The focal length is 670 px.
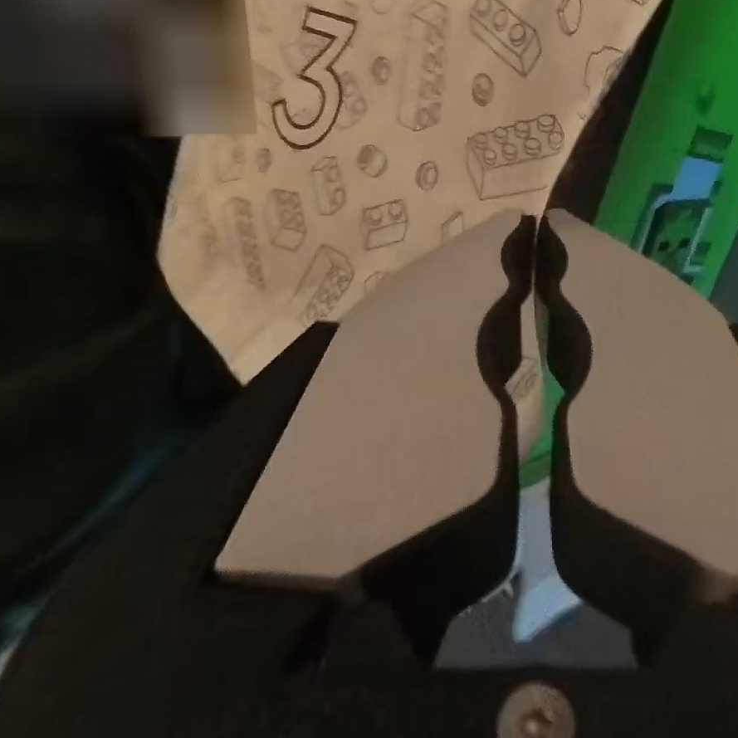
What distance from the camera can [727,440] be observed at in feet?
0.235

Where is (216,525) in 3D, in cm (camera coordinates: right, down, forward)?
(-1.4, 1.5, 7.8)

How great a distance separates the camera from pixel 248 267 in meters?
0.235

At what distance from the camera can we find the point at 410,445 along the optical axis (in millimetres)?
80

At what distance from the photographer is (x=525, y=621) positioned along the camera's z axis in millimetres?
308

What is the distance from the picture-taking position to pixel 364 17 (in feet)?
0.604

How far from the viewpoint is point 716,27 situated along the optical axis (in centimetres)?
13.3

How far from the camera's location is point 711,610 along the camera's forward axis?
0.059m

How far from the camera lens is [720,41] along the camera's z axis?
137 mm

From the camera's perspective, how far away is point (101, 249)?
0.541 metres
